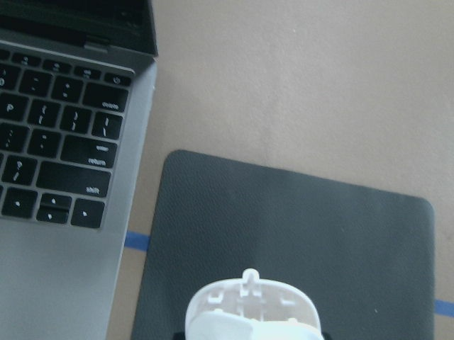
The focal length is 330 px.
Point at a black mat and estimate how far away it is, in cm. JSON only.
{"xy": [298, 219], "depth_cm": 23.0}
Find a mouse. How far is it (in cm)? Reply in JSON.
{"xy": [252, 312], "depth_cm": 14.7}
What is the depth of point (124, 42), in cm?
21.6
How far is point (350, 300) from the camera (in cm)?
22.5
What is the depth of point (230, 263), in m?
0.215
